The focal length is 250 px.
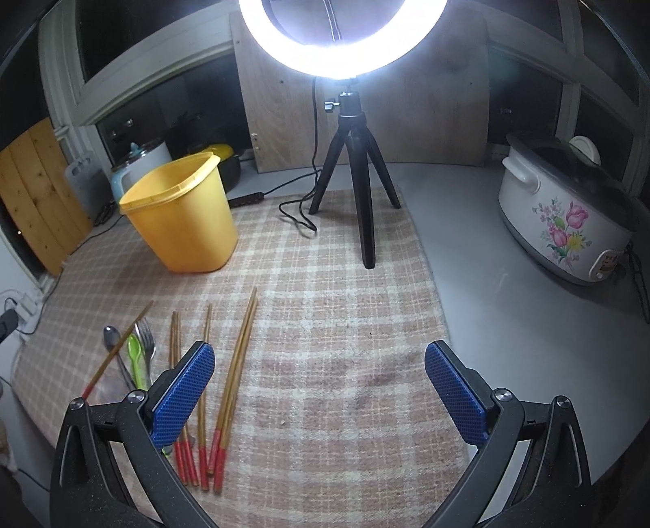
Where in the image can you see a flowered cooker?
(565, 215)

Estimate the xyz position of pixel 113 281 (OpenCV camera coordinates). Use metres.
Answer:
(-0.397, 0.021, 0.357)

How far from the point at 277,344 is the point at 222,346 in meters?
0.064

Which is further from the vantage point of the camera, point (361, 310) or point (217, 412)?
point (361, 310)

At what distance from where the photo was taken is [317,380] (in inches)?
8.60

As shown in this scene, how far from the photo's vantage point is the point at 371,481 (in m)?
0.147

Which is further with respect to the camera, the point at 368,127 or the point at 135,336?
the point at 368,127

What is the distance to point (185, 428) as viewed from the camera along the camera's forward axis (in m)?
0.188

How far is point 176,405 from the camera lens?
2.74 inches

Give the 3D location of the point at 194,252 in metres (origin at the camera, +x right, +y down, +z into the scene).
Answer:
(-0.168, -0.024, 0.303)

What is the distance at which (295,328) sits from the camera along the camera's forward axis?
262 mm

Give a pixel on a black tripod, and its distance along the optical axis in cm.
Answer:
(357, 170), 26.3 cm

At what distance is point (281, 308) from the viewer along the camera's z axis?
0.926 ft

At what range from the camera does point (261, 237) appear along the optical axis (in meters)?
0.373

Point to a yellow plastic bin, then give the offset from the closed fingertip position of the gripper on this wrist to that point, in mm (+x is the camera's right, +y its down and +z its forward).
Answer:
(183, 215), offset (-160, -101, 125)

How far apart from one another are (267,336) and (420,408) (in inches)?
6.72

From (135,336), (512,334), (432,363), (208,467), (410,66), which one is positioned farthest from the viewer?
(410,66)

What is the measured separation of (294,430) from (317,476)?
0.048m

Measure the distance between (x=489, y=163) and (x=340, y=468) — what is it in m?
0.698

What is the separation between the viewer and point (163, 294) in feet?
1.044
